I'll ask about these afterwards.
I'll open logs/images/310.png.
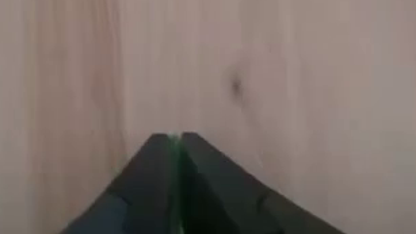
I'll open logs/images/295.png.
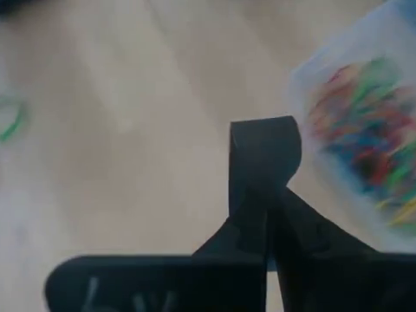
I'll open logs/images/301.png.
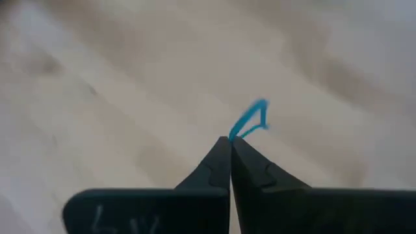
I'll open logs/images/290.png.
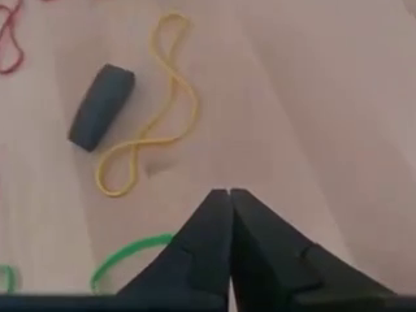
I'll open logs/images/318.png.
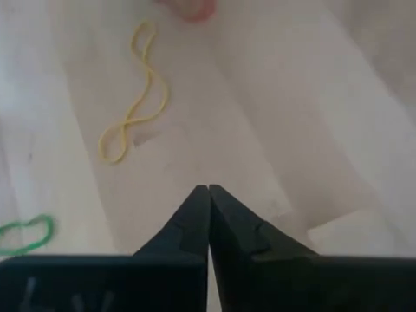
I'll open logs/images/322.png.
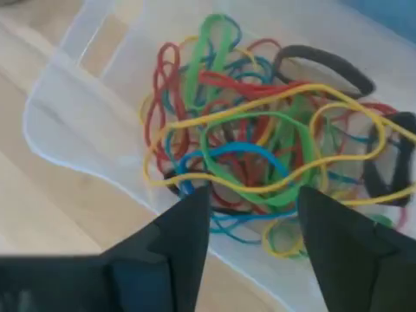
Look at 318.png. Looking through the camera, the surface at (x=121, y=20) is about 0.274 m away.
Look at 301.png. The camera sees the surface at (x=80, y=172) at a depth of 0.281 m.
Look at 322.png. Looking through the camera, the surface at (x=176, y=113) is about 0.192 m away.
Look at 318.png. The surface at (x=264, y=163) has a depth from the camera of 0.212 m.
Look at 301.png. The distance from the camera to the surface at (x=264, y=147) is 0.268 m.
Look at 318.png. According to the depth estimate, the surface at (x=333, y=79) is 0.213 m from the camera.
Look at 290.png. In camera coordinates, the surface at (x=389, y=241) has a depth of 0.222 m.
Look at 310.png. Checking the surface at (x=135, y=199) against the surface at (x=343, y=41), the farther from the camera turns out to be the surface at (x=343, y=41).
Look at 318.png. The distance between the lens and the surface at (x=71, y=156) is 0.255 m.
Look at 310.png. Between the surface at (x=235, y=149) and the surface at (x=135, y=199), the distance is 0.031 m.
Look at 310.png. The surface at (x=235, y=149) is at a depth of 0.098 m.
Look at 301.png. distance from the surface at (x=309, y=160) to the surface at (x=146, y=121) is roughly 0.216 m
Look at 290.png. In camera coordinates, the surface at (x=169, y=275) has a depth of 0.065 m.
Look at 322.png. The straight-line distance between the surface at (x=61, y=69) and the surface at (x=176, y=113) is 0.110 m.
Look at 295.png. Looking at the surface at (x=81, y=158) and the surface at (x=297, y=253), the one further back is the surface at (x=81, y=158).
